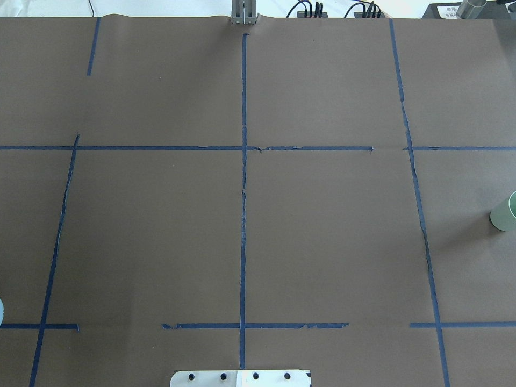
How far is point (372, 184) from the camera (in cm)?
86.5
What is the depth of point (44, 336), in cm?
74.3
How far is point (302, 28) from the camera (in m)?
1.03
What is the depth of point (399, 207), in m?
0.85
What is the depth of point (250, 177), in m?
0.87
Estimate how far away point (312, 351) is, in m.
0.74
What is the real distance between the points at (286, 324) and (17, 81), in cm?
88.8
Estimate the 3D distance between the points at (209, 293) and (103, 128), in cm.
47.5
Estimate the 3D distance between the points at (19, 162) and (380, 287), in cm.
86.5
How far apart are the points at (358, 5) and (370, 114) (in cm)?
45.5
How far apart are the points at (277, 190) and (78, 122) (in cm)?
51.8
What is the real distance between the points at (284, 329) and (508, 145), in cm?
68.9
